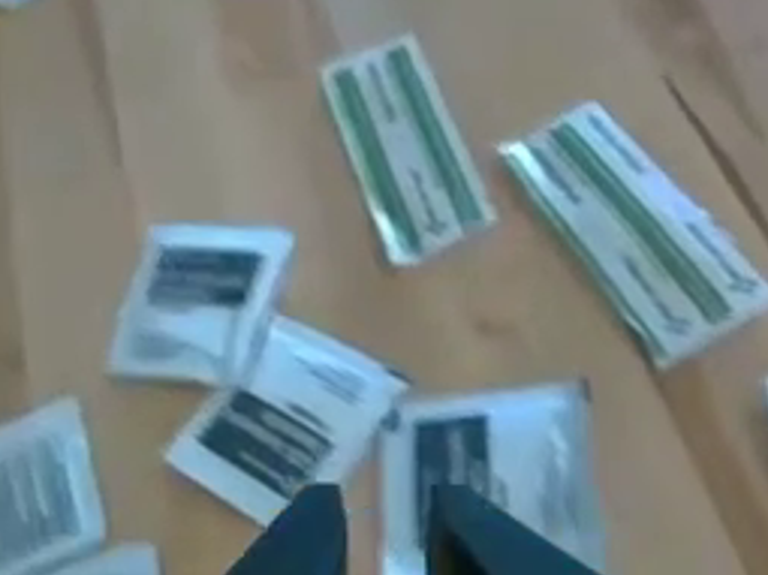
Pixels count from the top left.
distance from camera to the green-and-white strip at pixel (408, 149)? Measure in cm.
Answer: Depth: 31.5 centimetres.
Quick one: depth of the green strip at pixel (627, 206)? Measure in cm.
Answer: It's 27.9 centimetres away.
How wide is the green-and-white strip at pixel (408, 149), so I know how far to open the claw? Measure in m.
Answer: 0.034 metres
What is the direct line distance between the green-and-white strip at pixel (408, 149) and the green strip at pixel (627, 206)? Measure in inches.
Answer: 2.9 inches or so.
